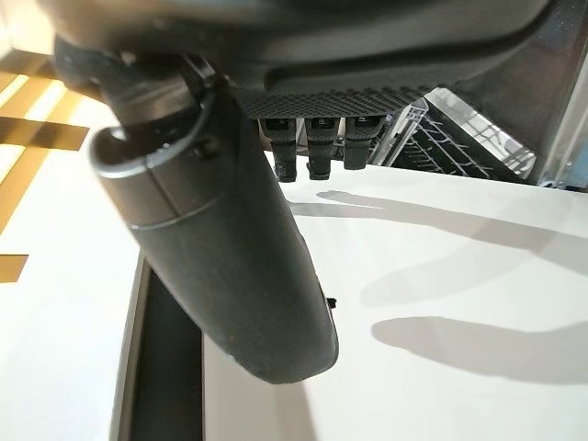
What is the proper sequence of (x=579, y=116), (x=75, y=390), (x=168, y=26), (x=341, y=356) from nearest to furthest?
(x=168, y=26), (x=75, y=390), (x=341, y=356), (x=579, y=116)

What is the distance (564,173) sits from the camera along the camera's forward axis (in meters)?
0.443

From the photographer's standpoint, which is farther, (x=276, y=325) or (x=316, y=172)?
(x=316, y=172)

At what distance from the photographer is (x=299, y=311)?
77 mm

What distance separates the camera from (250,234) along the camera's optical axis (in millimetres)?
61

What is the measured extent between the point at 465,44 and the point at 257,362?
88mm

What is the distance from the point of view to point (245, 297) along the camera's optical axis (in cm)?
6.6

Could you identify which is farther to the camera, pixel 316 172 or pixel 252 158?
pixel 316 172

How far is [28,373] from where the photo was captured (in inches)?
4.51

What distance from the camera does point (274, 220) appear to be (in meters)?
0.065

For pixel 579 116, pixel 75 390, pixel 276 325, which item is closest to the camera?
pixel 276 325

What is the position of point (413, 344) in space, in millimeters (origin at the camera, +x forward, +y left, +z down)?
(173, -77, 71)

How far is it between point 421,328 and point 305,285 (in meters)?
0.142

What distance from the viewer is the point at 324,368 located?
0.320 ft

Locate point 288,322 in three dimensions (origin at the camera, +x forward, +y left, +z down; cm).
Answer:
(7.5, 0.1, 2.5)

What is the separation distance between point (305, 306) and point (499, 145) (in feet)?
1.876

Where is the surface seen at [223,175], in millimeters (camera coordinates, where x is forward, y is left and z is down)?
(54, 13, -11)

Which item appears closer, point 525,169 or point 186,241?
point 186,241

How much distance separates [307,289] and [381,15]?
0.204 ft

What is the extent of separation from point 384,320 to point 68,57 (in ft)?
0.622

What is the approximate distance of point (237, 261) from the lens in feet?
0.200

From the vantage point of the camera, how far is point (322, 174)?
17.7cm
